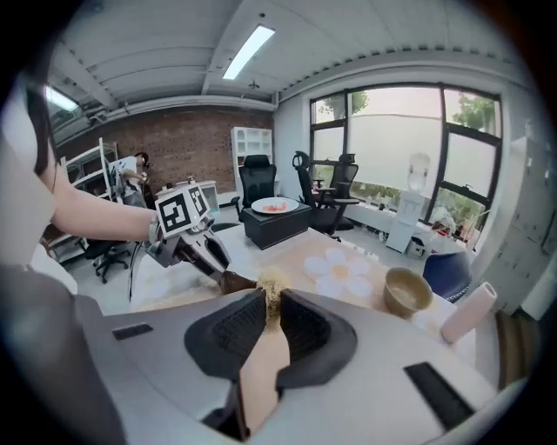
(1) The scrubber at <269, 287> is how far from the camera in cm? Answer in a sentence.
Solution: It's 11 centimeters away.
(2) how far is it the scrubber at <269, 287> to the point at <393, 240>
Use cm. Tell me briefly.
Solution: About 215 centimeters apart.
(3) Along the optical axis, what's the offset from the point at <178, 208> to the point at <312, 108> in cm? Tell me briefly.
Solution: About 214 centimeters.
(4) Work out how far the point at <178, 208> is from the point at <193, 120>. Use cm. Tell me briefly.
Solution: Best guess: 331 centimeters.
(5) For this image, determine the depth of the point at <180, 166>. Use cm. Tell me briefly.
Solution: 232 centimeters or so.
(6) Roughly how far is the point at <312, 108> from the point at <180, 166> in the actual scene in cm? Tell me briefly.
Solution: Somewhere around 317 centimeters.
